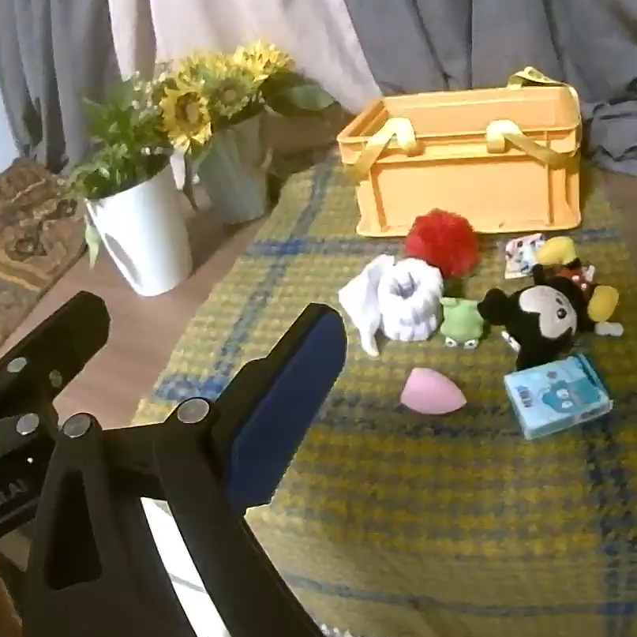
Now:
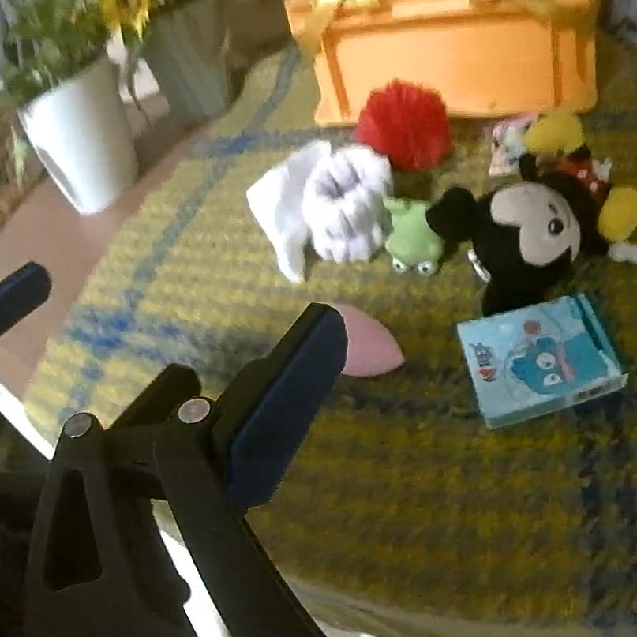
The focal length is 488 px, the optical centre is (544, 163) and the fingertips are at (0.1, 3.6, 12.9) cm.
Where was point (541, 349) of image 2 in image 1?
[559, 387]
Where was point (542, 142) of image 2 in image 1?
[548, 257]
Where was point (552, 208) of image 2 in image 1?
[558, 301]
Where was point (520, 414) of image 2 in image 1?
[548, 427]
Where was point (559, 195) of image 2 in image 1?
[561, 293]
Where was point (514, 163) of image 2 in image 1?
[526, 270]
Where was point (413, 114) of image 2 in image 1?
[451, 235]
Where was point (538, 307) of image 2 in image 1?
[554, 363]
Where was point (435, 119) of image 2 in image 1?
[466, 238]
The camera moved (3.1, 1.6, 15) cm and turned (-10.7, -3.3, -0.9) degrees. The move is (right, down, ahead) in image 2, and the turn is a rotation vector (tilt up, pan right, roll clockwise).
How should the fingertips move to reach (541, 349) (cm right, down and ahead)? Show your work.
In image 1: (559, 387)
Lens distortion: too large to triangulate
Depth by eye ≈ 21.9 cm
Right of the camera ≈ -0.1 cm
Down from the camera ≈ 8.8 cm
From the fingertips = (right, down, depth) − fingertips = (-0.1, 8.8, 21.9) − (0.1, 3.6, 12.9) = (-0.2, 5.2, 9.0) cm
If I closed now, would that point be between the fingertips? no
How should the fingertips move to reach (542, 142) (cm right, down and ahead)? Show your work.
In image 1: (548, 257)
Lens distortion: small
With the camera's turn undone = (548, 257) rotated by (10.7, 3.3, 0.9) degrees = (575, 165)
Disparity in x = 575 − 542 = 33 px
Pixels from centre = 575 − 544 = 31 px
Depth = (focal length × move right − pixels from centre × move ahead) / disparity = (488 × 3.1 − 31 × 15) / 33 = (1512.8 − 465) / 33 = 1047.8 / 33 = 31.8 cm
Right of the camera = (x − centre x) × depth / focal length = (542 − 544) × 31.8 / 488 = -0.1 cm
Down from the camera = (y − centre y) × depth / focal length = (142 − 163) × 31.8 / 488 = -1.4 cm
From the fingertips = (right, down, depth) − fingertips = (-0.1, -1.4, 31.8) − (0.1, 3.6, 12.9) = (-0.2, -5.0, 18.9) cm
If I closed now, would that point be between the fingertips? no
